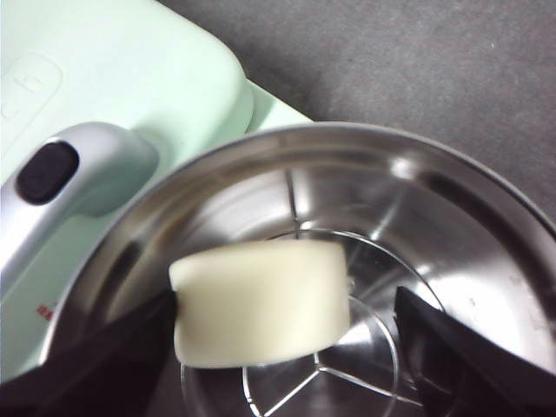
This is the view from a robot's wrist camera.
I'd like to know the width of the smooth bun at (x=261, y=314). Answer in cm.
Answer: 4 centimeters
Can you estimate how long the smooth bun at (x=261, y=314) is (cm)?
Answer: 6 centimeters
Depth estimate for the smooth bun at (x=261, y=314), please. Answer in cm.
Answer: 12 centimeters
